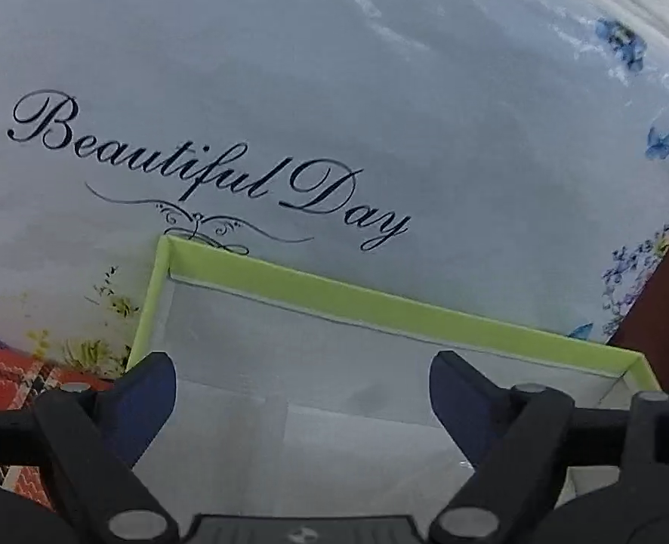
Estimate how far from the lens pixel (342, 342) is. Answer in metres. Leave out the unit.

0.271

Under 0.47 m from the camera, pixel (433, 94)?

Yep

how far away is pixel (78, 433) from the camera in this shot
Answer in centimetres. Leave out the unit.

8.2

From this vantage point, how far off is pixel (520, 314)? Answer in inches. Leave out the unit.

11.1

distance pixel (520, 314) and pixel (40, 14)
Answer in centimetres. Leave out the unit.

26.1

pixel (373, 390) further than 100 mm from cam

Yep

